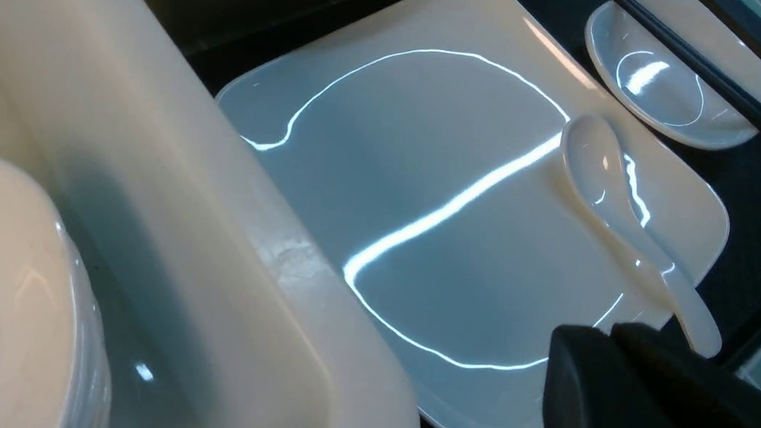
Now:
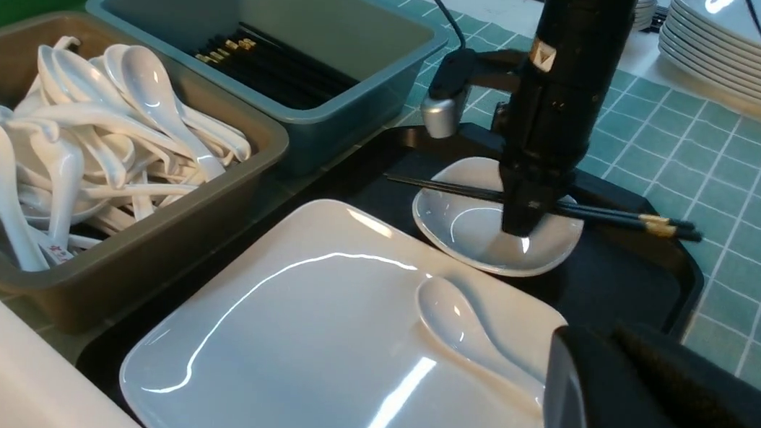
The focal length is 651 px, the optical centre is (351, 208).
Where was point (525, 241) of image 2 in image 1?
[699, 106]
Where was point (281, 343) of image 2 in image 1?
[393, 133]
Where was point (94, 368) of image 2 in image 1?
hidden
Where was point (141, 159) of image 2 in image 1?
out of view
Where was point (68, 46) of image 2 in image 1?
out of view
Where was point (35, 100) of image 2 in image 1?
out of view
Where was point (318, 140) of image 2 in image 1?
out of view
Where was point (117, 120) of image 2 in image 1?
out of view
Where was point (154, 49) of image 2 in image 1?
out of view
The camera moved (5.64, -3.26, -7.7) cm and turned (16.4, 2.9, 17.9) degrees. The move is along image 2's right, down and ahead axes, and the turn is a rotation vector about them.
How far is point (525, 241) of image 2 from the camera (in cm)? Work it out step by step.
Same point in image 1: (699, 106)
Lens distortion: small
Without the rotation = (699, 106) rotated by (-16.4, -2.9, -17.9) degrees = (633, 198)
Disparity in x = 633 - 525 = 108 px
Pixels from centre = 633 - 351 = 282 px
Depth = (focal length × move right - pixels from centre × move ahead) / disparity = (651 × 5.64 - 282 × (-7.7)) / 108 = (3671.64 - (-2171.4)) / 108 = 5843.04 / 108 = 54.1 cm
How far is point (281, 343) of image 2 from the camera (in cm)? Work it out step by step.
Same point in image 1: (393, 133)
Lens distortion: small
Without the rotation = (393, 133) rotated by (-16.4, -2.9, -17.9) degrees = (364, 313)
Disparity in x = 364 - 281 = 83 px
Pixels from centre = 364 - 351 = 13 px
Depth = (focal length × move right - pixels from centre × move ahead) / disparity = (651 × 5.64 - 13 × (-7.7)) / 83 = (3671.64 - (-100.1)) / 83 = 3771.74 / 83 = 45.4 cm
